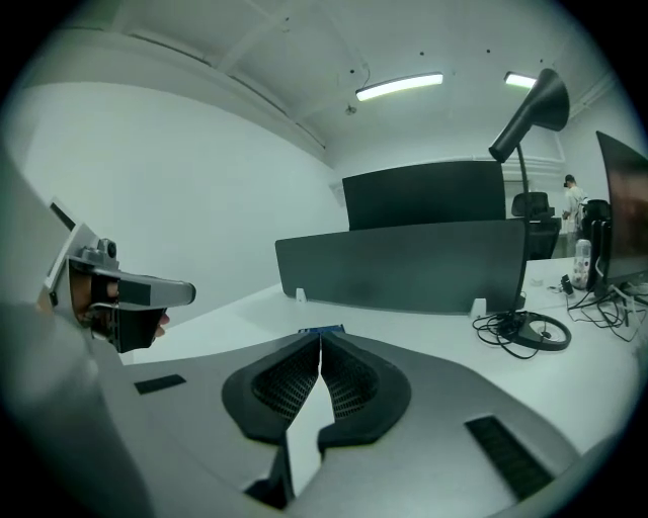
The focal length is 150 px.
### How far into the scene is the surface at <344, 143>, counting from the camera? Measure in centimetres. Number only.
306.2

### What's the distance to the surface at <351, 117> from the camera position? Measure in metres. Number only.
2.484

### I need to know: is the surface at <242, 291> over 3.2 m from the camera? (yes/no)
no

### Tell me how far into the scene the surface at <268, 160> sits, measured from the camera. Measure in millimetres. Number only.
1721

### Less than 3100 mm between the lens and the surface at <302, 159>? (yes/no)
yes

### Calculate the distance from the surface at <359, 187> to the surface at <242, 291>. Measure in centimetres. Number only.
137.0

